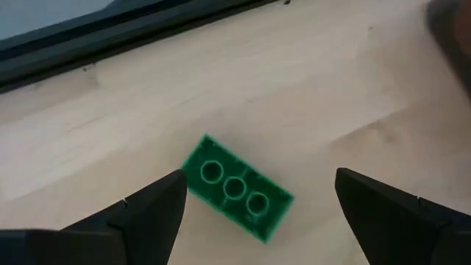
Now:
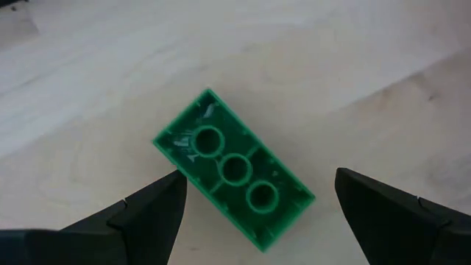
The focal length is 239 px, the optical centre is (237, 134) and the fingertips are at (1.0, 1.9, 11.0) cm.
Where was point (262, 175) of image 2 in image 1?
[254, 188]
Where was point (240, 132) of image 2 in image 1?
[233, 161]
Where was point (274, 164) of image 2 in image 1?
[261, 179]
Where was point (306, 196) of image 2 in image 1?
[288, 198]
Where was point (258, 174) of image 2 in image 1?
[251, 188]
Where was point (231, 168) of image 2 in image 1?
[232, 188]
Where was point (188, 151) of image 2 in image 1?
[199, 180]
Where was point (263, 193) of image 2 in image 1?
[259, 202]
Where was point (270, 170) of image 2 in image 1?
[259, 183]
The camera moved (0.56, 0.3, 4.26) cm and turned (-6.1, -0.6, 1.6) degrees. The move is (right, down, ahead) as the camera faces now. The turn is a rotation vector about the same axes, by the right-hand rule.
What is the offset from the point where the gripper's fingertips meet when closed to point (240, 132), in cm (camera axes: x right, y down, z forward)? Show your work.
Same point in image 1: (233, 161)
Lens distortion: small
With the camera's turn undone = (233, 161) rotated by (6.1, 0.6, -1.6) degrees = (236, 136)
Shift in x = 236 - 240 = -4 px, too small to triangulate
Depth ≈ 10.9 cm
Right of the camera = (x - centre x) · depth / focal length = (240 - 237) · 10.9 / 239 = 0.1 cm
Down from the camera = (y - centre y) · depth / focal length = (132 - 134) · 10.9 / 239 = -0.1 cm
Offset = (right, down, depth) - fingertips = (0.1, -0.1, 10.9) - (1.0, 1.9, 11.0) = (-0.9, -2.0, -0.1) cm
Is that point where the fingertips would close? no
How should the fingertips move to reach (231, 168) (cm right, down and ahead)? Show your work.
Same point in image 1: (232, 188)
Lens distortion: small
With the camera's turn undone = (232, 188) rotated by (6.1, 0.6, -1.6) degrees = (236, 162)
Shift in y = 162 - 168 = -6 px, too small to triangulate
Depth ≈ 10.5 cm
Right of the camera = (x - centre x) · depth / focal length = (231 - 237) · 10.5 / 239 = -0.3 cm
Down from the camera = (y - centre y) · depth / focal length = (168 - 134) · 10.5 / 239 = 1.5 cm
Offset = (right, down, depth) - fingertips = (-0.3, 1.5, 10.5) - (1.0, 1.9, 11.0) = (-1.3, -0.4, -0.5) cm
Is that point where the fingertips would close? yes
